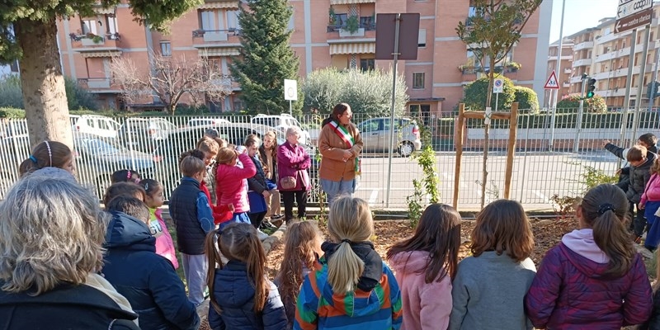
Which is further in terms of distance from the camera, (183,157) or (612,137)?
(612,137)

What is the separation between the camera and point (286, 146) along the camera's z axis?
5234 millimetres

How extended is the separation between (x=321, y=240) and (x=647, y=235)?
13.8ft

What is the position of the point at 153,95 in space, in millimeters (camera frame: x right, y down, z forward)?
(-14248, -5613, 29062)

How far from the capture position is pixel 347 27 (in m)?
28.4

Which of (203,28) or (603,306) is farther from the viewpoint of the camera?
(203,28)

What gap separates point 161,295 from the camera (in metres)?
1.77

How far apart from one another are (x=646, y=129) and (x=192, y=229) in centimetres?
749

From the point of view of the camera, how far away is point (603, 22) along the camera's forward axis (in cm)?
6072

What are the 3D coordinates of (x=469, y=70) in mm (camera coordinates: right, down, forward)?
(10717, -7283, 27828)

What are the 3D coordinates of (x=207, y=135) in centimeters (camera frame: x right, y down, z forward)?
(-173, -41, 509)

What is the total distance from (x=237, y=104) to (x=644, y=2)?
30231mm

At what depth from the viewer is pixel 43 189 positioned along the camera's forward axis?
1.13 m

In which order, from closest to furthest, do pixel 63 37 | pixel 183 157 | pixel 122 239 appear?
pixel 122 239, pixel 183 157, pixel 63 37

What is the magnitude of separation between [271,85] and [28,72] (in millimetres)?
18993

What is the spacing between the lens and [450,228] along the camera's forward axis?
2008mm

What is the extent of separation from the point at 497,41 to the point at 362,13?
27.1m

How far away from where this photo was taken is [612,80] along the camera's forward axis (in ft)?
176

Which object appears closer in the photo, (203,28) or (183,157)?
(183,157)

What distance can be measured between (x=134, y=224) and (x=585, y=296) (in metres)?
2.31

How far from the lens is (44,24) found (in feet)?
15.0

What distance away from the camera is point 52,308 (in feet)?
3.34

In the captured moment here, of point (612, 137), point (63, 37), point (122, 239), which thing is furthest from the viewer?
point (63, 37)
